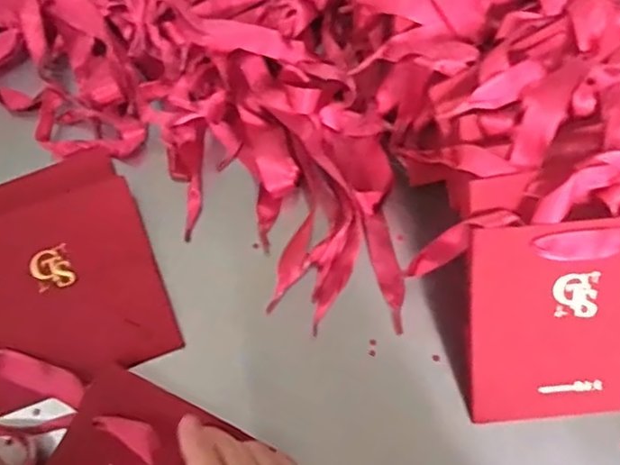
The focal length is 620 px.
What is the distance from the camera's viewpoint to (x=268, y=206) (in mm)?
489

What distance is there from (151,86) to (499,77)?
0.874 feet

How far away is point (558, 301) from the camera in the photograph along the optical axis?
1.405ft

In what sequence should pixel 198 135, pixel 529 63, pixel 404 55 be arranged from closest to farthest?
pixel 529 63
pixel 404 55
pixel 198 135

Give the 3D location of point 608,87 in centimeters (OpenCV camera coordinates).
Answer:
(20.4, -9.9, 43.5)

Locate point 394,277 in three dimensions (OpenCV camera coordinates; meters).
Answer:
(0.064, 0.034, 0.476)

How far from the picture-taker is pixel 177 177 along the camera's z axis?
1.635 ft

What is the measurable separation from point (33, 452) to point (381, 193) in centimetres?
31.3

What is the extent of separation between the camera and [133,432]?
397 mm

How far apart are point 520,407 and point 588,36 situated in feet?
0.845

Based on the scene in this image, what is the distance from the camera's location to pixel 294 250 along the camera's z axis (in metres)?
0.480

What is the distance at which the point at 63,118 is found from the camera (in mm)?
506

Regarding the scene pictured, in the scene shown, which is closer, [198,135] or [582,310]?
[582,310]

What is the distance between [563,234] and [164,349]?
284 mm

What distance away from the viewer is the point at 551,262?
0.419 m

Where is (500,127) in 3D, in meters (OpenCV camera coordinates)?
(0.126, -0.070, 0.419)

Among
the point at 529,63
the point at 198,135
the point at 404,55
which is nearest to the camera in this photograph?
the point at 529,63

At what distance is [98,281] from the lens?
0.452m

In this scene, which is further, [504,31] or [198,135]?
[198,135]

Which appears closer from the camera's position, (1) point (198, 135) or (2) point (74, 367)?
(2) point (74, 367)

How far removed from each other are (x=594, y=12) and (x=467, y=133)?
0.118 m

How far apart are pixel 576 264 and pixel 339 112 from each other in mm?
211

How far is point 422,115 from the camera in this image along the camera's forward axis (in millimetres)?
461
